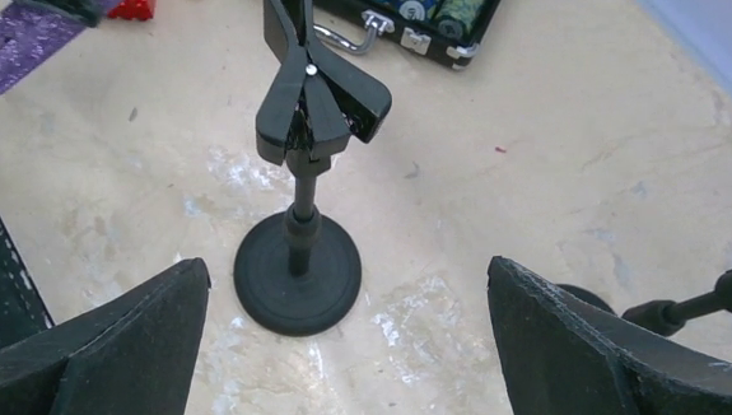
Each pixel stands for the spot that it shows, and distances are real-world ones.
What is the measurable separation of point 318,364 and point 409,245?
5.24 inches

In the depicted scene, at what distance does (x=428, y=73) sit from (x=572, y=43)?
0.577ft

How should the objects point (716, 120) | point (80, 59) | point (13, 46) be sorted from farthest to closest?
1. point (716, 120)
2. point (80, 59)
3. point (13, 46)

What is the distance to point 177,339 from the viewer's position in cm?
12.5

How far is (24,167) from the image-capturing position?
19.03 inches

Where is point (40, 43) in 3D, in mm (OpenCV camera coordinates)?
(-208, -105, 344)

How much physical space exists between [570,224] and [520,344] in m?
0.444

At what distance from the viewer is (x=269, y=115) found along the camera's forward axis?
19.5 centimetres

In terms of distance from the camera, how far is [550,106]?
0.585 m

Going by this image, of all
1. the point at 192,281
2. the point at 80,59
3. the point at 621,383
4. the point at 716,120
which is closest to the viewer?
the point at 621,383

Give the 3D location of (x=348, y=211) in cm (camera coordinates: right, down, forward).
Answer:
(-1.7, 0.4, 50.9)

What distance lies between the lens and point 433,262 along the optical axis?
0.503 metres

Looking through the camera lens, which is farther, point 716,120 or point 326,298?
point 716,120

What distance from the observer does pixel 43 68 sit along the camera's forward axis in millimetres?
521

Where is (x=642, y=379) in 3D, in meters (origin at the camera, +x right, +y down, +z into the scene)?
(0.038, 0.024, 0.078)

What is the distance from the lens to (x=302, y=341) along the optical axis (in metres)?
0.461

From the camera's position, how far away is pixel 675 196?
56.5 centimetres

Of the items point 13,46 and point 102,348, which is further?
point 13,46

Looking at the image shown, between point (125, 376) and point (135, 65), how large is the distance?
0.504 metres

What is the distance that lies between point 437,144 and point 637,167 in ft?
0.690

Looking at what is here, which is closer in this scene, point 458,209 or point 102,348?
point 102,348

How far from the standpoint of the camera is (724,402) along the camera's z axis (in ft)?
0.201

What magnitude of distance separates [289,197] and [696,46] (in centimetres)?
50.9
